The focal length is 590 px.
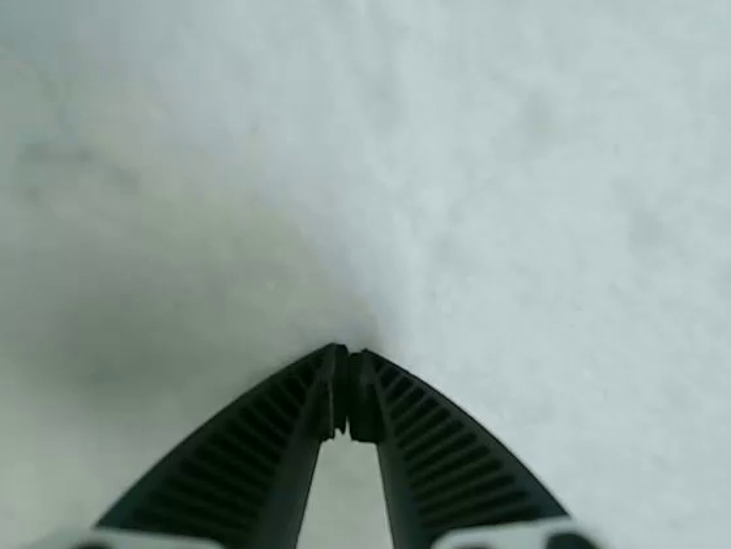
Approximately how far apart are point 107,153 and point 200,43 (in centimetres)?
2.5

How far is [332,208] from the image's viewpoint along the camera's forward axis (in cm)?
10.7

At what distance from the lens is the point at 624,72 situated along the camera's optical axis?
0.095 m

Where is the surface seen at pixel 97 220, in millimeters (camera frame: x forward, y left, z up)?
(108, 49, 10)

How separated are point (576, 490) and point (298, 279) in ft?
0.251

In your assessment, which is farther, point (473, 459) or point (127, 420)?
point (127, 420)

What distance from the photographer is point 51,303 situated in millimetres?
116

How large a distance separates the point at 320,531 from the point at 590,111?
0.348 ft

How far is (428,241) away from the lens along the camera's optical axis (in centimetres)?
10.8

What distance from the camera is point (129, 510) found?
0.267ft

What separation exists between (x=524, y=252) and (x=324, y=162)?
0.040 m

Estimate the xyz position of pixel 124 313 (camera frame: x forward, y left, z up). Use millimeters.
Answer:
(116, 47, -8)

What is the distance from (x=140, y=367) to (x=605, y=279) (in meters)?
0.092

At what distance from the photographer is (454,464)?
93mm

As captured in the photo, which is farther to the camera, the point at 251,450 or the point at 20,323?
the point at 20,323

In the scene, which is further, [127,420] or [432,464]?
[127,420]

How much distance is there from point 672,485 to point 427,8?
10.8 cm

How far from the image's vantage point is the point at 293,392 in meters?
0.111

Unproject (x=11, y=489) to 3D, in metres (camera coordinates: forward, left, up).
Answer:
(0.135, 0.081, -0.049)

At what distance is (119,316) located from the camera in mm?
116

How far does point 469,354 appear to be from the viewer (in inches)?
4.61
